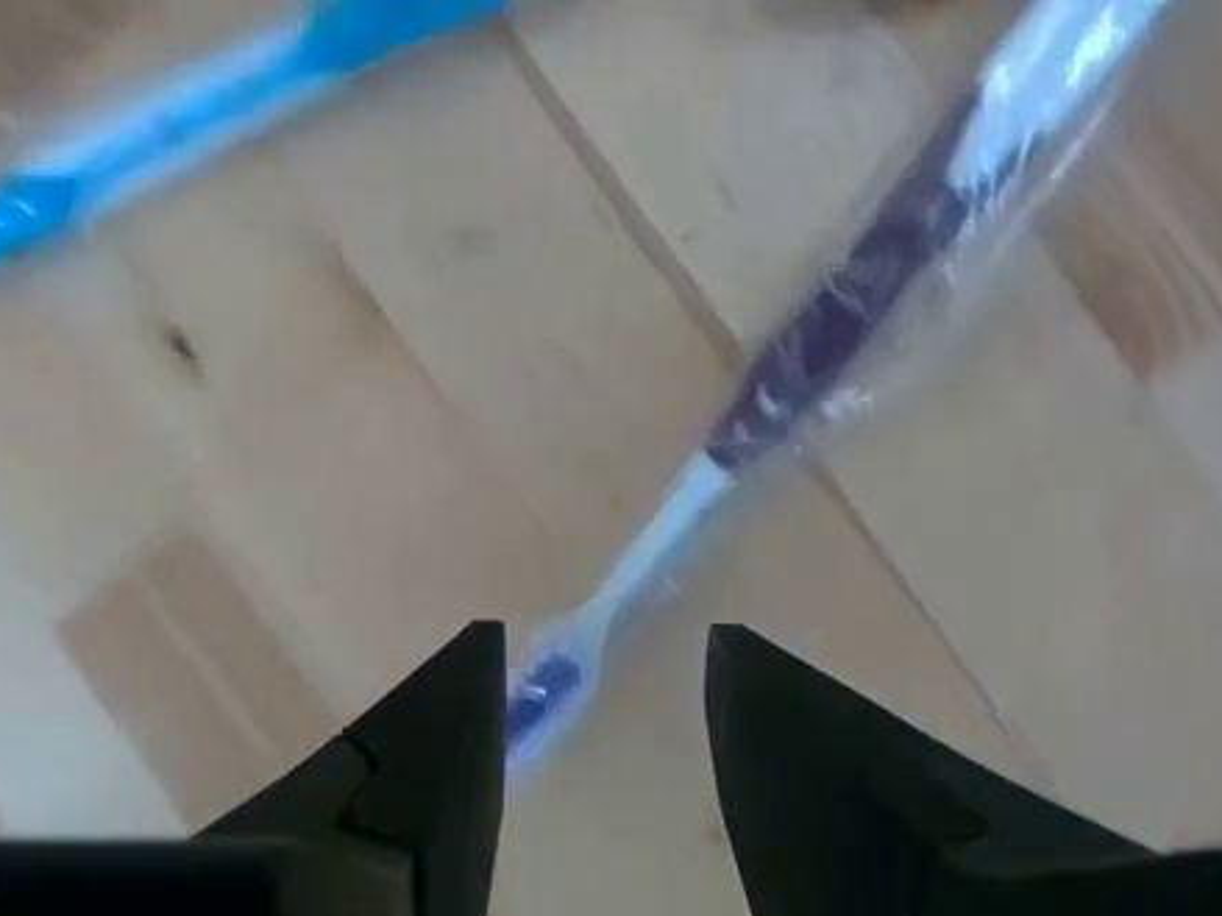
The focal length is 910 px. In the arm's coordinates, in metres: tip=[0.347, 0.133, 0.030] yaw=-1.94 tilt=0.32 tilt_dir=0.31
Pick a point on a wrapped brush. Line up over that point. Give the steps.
Wrapped brush: pixel (850, 332)
Where the gripper would land: (634, 590)
Gap right in the image ≈ 0.032 m
Gap up in the image ≈ 0.041 m
Image right, in the arm's axes = (cos(yaw), sin(yaw)) = (cos(-1.94), sin(-1.94)) = (-0.361, -0.933)
Image up, in the arm's axes = (-sin(yaw), cos(yaw)) = (0.933, -0.361)
Move = gap right × image right + gap up × image up = 0.032 × (-0.361, -0.933) + 0.041 × (0.933, -0.361) = (0.027, -0.045) m
Target = tip + move = (0.347, 0.133) + (0.027, -0.045) = (0.374, 0.088) m
Distance to move = √(0.027² + (-0.045)²) = 0.052 m
Lined up before moving (within 0.02 m)? 0.052 ≥ 0.02, so no
